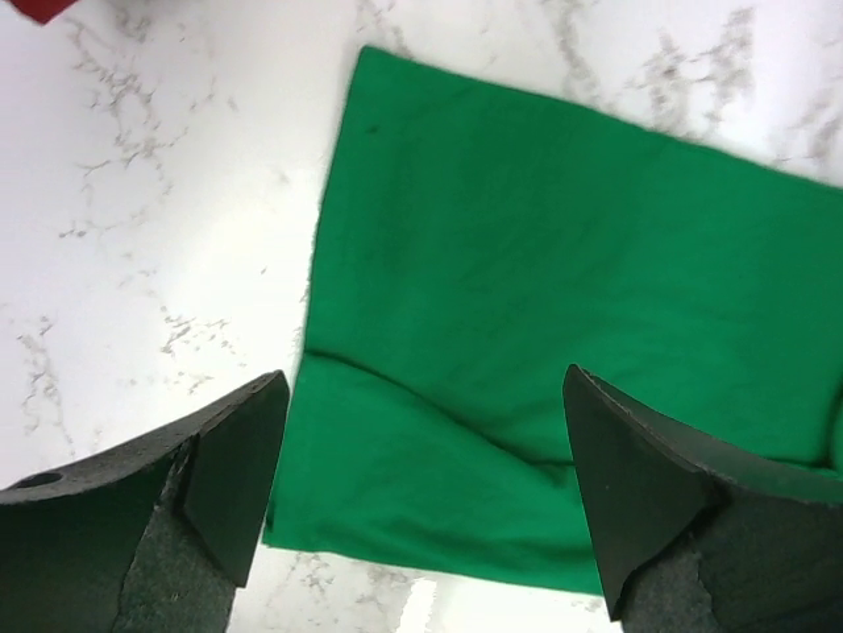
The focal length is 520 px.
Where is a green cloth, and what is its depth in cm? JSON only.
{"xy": [510, 236], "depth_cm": 31.0}
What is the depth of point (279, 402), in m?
0.142
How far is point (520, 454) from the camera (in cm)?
34.0
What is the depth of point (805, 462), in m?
0.361
